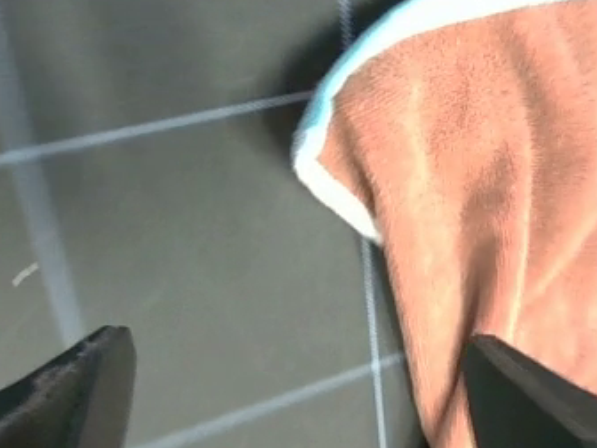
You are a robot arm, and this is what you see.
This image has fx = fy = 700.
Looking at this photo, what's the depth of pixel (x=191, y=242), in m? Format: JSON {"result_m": 0.224}
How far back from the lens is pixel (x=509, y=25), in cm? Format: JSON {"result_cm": 24.0}
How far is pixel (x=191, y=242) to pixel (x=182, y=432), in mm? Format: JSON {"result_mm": 70}
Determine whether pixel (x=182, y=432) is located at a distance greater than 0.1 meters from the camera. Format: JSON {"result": true}
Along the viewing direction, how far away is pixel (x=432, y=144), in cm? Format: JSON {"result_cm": 24.5}
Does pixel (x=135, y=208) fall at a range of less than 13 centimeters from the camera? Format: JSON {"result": false}
